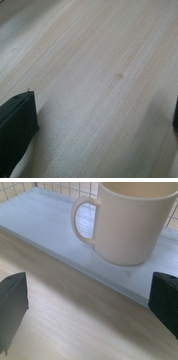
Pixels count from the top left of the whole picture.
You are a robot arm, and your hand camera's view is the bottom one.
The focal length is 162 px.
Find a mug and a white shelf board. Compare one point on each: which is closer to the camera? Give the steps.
Mug: at (134, 218), depth ≈ 15.8 cm
White shelf board: at (40, 215), depth ≈ 30.0 cm
Compare the depths: 15.8 < 30.0
Answer: mug
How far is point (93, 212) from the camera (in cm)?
30.5
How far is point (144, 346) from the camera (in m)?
0.163
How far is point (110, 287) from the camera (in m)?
0.205
